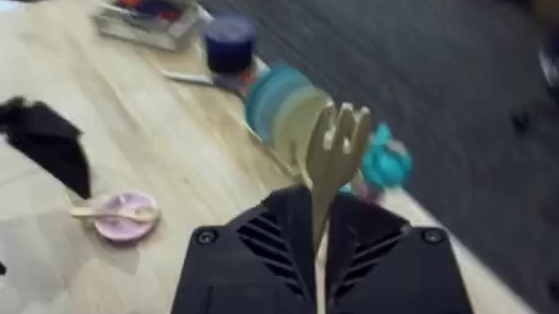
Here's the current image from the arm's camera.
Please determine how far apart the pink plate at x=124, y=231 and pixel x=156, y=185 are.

Around 8.7 cm

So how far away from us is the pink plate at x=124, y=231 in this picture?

Around 59.8 cm

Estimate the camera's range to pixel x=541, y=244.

Around 157.6 cm

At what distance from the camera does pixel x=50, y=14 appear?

Around 97.2 cm

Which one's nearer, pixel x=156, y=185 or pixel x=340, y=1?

Pixel x=156, y=185

